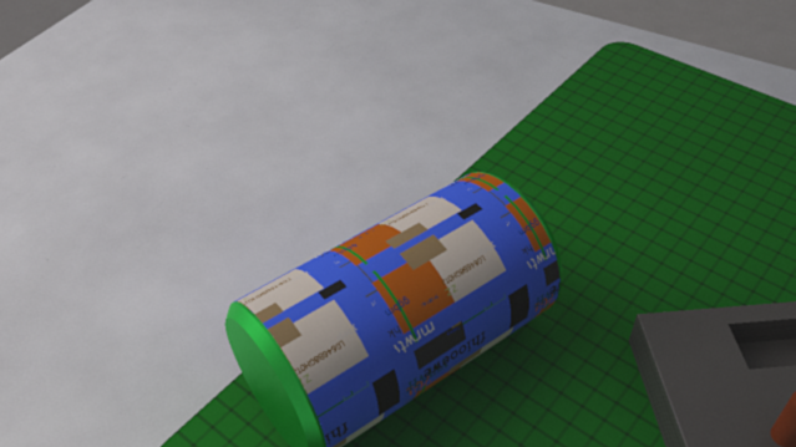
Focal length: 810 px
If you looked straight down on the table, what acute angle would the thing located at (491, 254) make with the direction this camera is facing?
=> 54°
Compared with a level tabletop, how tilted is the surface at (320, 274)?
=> 16°
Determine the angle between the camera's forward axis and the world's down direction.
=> 44°
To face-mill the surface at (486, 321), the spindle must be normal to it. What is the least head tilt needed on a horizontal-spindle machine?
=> 16°
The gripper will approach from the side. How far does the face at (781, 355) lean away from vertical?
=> 90°
